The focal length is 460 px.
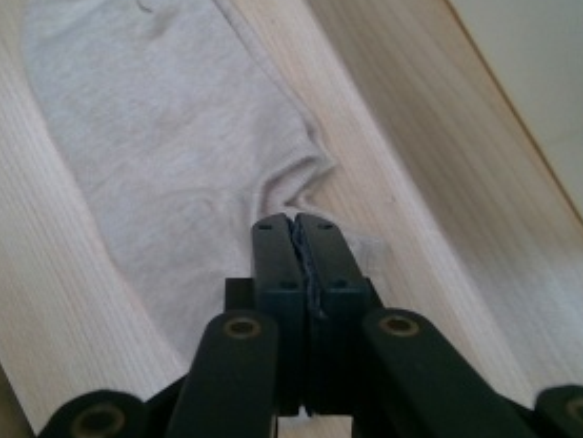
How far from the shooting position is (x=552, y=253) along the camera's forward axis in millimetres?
173

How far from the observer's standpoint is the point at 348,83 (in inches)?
6.83

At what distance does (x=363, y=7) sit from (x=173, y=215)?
0.348 ft

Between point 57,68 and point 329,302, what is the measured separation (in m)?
0.161

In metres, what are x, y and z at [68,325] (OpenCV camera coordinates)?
(-0.085, 0.040, 0.167)

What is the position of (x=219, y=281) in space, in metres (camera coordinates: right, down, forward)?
(-0.027, 0.023, 0.168)

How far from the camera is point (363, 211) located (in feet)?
0.562

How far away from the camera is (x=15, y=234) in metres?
0.168

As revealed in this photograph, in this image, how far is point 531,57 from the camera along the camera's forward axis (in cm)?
14.5

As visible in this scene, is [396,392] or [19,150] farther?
[19,150]

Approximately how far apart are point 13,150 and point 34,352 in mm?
79

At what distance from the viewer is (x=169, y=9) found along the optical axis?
6.80 inches

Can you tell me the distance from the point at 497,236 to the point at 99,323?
0.150 metres

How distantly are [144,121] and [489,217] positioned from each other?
5.24 inches

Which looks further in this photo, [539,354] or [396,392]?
[539,354]

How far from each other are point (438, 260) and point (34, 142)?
159 mm

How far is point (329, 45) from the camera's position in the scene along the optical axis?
174 mm

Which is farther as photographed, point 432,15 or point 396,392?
point 432,15

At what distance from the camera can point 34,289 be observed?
167 mm

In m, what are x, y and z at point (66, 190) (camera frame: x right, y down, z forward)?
(-0.087, -0.011, 0.169)

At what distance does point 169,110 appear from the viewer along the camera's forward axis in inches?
6.74
